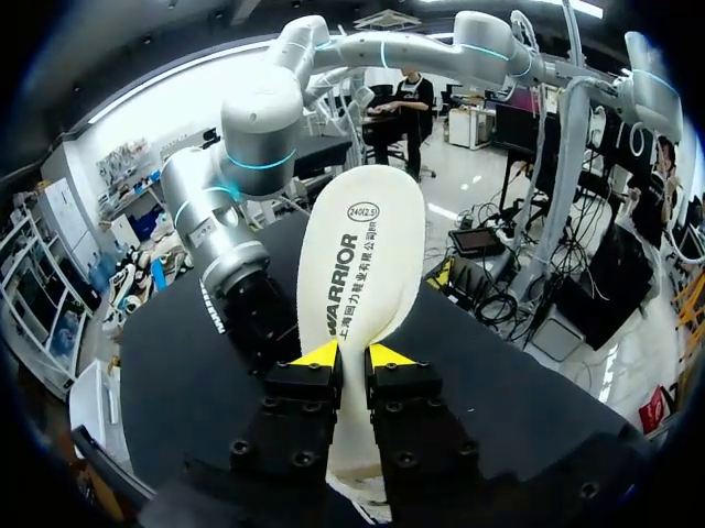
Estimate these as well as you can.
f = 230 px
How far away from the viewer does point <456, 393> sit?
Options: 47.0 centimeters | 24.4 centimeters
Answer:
24.4 centimeters
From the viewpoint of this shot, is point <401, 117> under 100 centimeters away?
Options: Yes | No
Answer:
No
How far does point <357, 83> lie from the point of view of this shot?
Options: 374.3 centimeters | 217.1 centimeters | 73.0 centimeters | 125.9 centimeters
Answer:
125.9 centimeters
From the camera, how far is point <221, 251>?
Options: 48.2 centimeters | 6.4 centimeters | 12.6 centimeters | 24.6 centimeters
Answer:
24.6 centimeters
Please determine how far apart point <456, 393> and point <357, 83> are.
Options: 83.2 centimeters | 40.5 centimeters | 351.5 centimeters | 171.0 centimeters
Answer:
171.0 centimeters
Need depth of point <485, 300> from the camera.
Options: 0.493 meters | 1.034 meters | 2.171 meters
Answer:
1.034 meters
